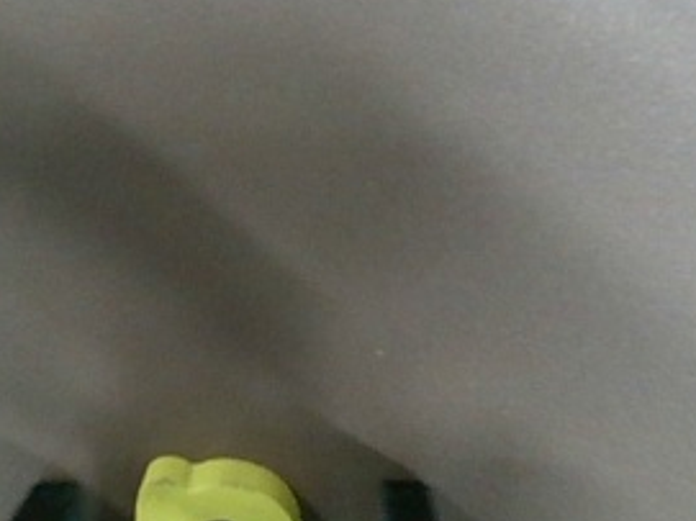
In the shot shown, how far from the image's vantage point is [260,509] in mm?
152

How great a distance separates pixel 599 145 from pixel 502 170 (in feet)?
0.05

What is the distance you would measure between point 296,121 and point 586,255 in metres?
0.05

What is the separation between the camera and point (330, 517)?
160 mm

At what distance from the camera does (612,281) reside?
14.9cm

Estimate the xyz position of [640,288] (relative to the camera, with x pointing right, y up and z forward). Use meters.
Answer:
(0.043, -0.004, 0.150)

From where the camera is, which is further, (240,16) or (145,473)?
(145,473)

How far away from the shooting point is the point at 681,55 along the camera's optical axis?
0.14 m

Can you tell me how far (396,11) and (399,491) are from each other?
7.2 centimetres

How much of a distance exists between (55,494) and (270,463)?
3.3cm

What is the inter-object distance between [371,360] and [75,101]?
0.189 feet

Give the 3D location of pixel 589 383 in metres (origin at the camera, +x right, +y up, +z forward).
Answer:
(0.036, -0.018, 0.155)

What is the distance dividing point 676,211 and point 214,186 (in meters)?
0.07

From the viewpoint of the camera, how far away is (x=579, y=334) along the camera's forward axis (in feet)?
0.50

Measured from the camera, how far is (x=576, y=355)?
153 millimetres

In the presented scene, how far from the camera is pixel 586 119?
140mm

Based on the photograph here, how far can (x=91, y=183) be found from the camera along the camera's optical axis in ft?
0.46

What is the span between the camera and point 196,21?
0.13m

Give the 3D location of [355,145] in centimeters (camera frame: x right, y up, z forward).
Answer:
(0.1, 1.6, 13.9)
